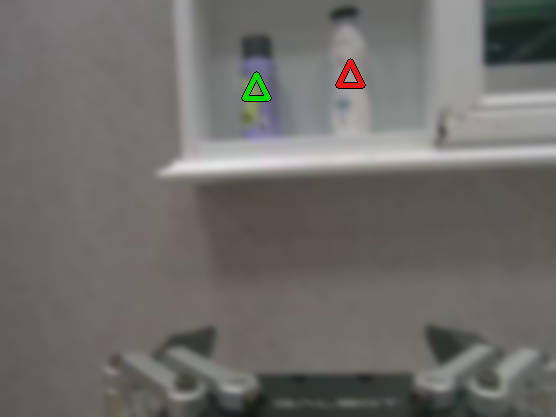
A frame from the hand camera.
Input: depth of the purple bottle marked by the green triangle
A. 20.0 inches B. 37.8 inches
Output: A
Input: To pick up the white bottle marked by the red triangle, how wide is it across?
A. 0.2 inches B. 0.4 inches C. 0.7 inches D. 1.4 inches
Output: D
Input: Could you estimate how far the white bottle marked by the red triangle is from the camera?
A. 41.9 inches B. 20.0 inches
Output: B
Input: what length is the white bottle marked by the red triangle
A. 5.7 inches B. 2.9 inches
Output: A
